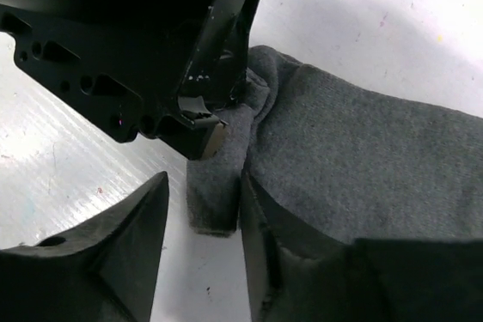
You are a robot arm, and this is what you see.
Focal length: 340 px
At what distance from the camera does the grey sock appear in inches? 6.7 inches.
The grey sock is on the left or the right of the end effector? Right.
